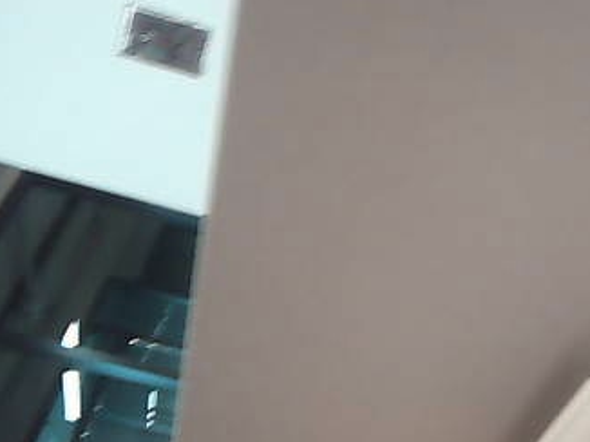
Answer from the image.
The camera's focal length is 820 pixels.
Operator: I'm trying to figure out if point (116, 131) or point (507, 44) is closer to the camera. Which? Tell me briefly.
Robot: Between point (116, 131) and point (507, 44), the lens is nearest to point (507, 44).
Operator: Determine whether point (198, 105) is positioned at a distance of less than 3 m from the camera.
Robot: yes
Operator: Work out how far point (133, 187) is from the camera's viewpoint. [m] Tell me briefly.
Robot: Seen from the camera, point (133, 187) lies at a depth of 2.29 m.
